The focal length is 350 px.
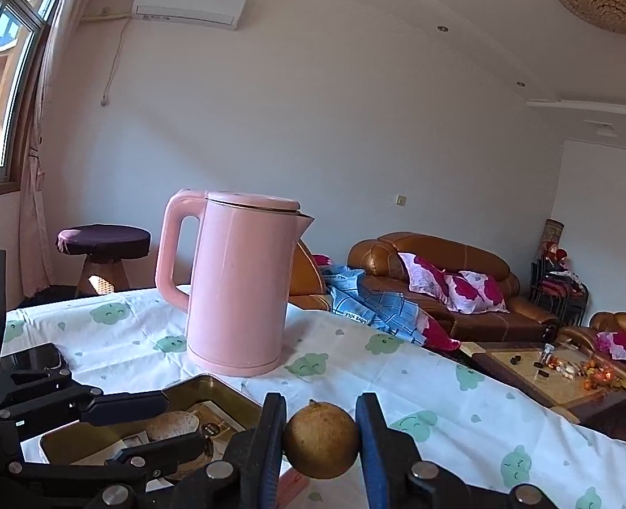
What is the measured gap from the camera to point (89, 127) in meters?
1.951

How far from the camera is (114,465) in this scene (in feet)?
0.381

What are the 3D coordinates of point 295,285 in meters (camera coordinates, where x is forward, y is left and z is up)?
(1.376, 0.071, -0.121)

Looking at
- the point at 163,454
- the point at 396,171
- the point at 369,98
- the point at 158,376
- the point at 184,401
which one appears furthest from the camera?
the point at 396,171

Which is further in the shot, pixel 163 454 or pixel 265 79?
pixel 265 79

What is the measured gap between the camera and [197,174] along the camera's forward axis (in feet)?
7.638

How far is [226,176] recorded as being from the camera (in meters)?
2.407

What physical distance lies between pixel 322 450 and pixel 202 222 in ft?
1.274

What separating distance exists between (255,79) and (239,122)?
359 millimetres

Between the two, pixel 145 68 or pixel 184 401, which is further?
pixel 145 68

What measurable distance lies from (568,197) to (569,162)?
50.7 centimetres

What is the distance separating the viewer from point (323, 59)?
2.457 m

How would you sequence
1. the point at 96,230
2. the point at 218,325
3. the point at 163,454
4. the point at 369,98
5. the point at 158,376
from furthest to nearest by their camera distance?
the point at 369,98
the point at 96,230
the point at 218,325
the point at 158,376
the point at 163,454

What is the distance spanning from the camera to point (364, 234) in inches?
114.71

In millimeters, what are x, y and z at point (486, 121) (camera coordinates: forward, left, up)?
(3152, -1781, 1469)

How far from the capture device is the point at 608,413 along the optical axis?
3.826 feet

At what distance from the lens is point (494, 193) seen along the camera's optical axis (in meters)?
3.383

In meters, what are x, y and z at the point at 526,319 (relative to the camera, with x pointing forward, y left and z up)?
(2.742, -1.971, -0.522)

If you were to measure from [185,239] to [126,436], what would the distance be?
222.4 centimetres

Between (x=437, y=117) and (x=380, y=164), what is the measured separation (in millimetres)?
797

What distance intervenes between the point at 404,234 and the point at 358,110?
111.6 cm

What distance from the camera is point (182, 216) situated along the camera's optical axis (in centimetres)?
44.2

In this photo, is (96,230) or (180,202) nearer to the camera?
(180,202)
